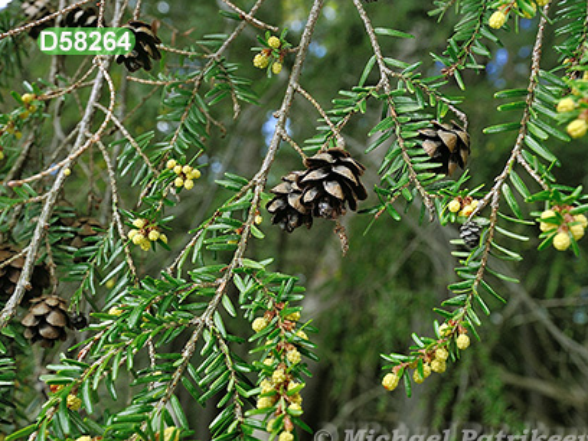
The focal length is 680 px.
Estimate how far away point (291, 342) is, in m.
0.14
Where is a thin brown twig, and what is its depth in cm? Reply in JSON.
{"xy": [323, 116], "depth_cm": 16.3}
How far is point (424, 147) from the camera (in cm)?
15.8
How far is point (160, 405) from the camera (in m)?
0.14
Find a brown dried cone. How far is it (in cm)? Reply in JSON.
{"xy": [7, 273], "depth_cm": 18.6}
